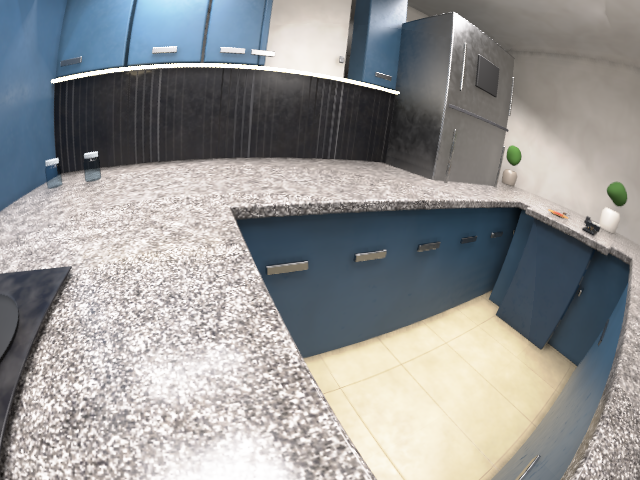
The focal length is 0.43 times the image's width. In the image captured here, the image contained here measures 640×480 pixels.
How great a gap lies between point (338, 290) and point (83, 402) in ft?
3.83

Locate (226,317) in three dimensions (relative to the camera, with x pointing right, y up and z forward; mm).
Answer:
(-139, -116, 384)

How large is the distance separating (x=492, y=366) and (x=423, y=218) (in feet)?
3.52

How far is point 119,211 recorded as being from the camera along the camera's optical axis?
0.72 meters

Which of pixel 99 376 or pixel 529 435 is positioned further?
pixel 529 435

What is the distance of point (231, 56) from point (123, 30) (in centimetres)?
75.1

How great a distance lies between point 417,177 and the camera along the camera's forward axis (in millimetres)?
1802

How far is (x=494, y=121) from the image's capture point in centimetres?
185.1

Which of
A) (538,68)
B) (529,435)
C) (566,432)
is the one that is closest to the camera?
(566,432)

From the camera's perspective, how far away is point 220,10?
4.020 feet

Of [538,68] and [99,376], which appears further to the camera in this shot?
[538,68]

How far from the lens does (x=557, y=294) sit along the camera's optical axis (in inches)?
54.43

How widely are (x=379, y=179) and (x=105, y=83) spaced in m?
1.78

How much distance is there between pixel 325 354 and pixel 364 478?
1.35 metres

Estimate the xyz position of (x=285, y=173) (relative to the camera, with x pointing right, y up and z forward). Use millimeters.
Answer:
(-179, 344, 1393)

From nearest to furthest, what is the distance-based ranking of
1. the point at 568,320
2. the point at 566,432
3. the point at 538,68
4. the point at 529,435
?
the point at 566,432 → the point at 529,435 → the point at 568,320 → the point at 538,68

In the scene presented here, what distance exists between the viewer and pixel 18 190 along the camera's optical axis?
0.75m

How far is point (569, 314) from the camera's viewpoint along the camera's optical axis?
4.528 ft

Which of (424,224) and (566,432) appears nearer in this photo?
(566,432)

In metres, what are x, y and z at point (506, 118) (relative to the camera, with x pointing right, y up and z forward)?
(1.671, 1.089, 1.911)

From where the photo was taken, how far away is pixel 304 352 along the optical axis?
1.40m

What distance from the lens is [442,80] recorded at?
1.54 metres

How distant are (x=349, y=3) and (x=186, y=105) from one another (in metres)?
1.54
